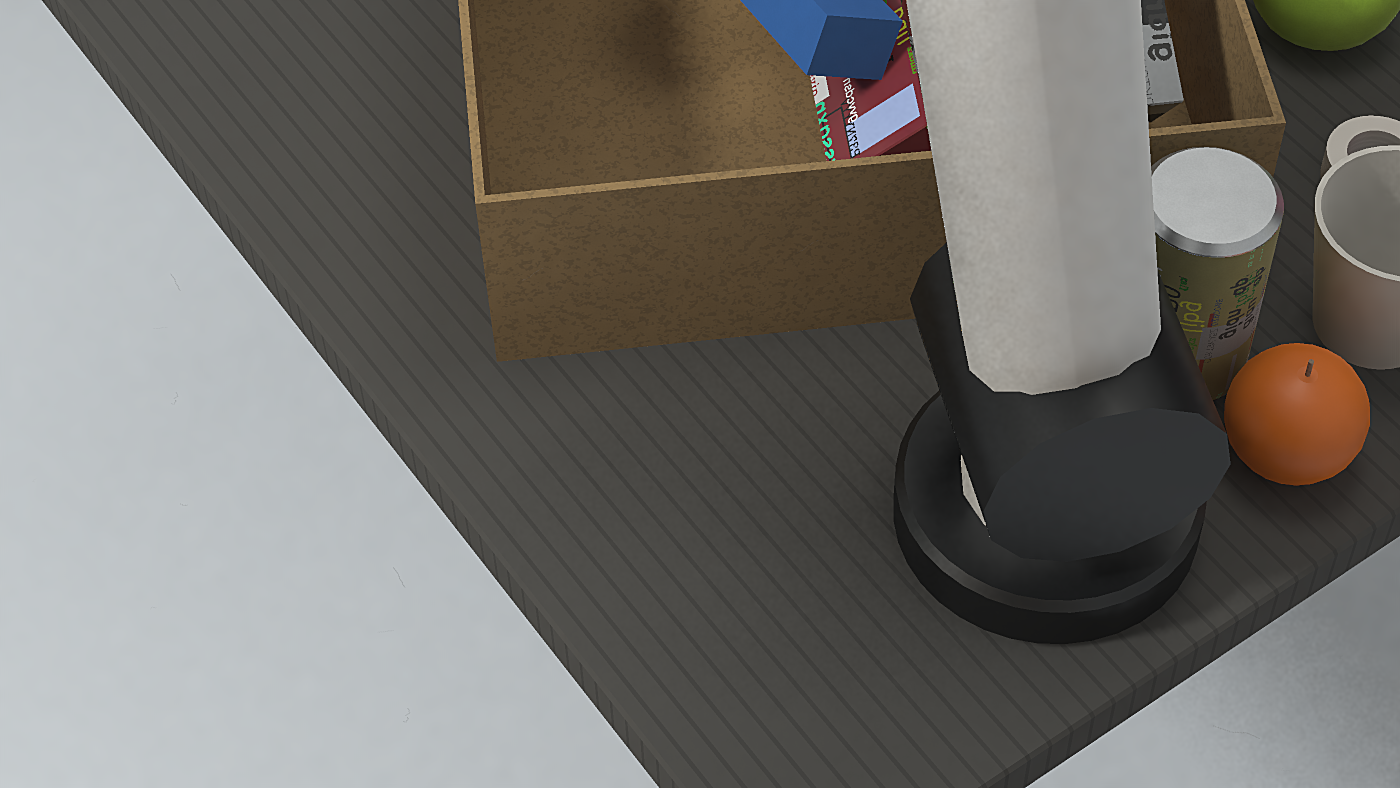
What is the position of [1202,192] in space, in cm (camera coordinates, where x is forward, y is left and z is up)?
(119.7, -23.0, 9.2)

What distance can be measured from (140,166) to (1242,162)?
4.658 feet

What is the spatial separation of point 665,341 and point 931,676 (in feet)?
0.748

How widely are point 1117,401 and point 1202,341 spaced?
168mm

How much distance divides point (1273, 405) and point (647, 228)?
0.302m

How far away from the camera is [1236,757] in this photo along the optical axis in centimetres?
201.5

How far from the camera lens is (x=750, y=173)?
1212 millimetres

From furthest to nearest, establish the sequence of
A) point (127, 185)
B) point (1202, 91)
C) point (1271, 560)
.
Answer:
point (127, 185), point (1202, 91), point (1271, 560)

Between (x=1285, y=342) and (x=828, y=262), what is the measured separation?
9.18 inches

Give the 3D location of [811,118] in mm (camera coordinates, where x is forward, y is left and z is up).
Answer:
(1390, -59, 146)

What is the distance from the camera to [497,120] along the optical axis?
1.393 m

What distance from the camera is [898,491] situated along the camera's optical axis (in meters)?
1.211

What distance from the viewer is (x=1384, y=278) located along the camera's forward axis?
1.215m

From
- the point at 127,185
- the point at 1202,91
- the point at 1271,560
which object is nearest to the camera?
the point at 1271,560

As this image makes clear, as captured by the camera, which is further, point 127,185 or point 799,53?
point 127,185

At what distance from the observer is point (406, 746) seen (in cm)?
203.5

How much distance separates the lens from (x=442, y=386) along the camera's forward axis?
1.292 metres

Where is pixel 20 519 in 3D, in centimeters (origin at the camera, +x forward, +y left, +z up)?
(216.9, 56.3, -10.4)

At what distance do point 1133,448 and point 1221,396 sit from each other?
0.192 metres

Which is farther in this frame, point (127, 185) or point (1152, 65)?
point (127, 185)

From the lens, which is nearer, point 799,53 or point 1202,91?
point 799,53

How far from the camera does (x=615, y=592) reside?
1.219 meters

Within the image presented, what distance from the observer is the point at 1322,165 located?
135.8 cm
